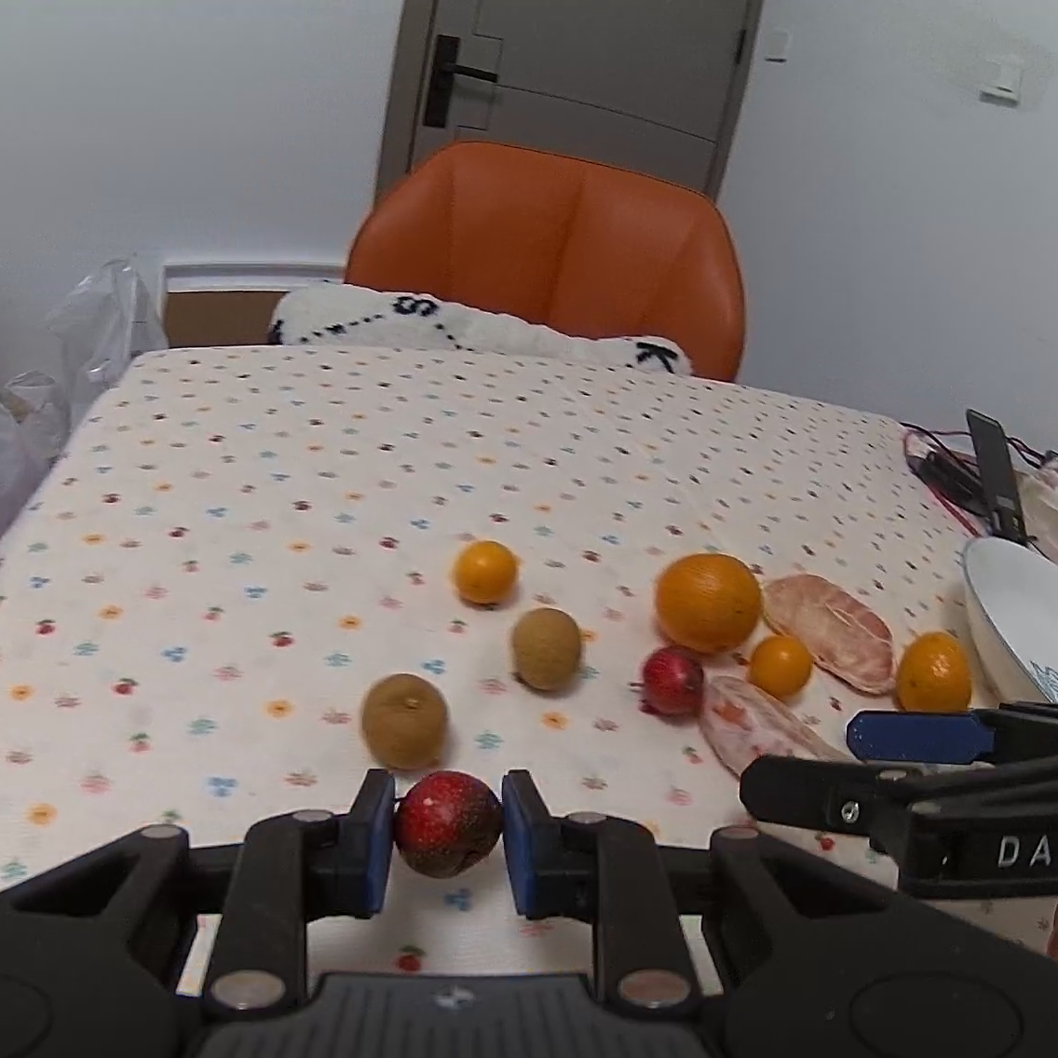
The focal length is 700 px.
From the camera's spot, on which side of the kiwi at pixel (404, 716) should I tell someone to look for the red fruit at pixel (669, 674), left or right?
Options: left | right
right
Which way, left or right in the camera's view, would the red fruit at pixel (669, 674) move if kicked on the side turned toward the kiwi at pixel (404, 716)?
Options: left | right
right
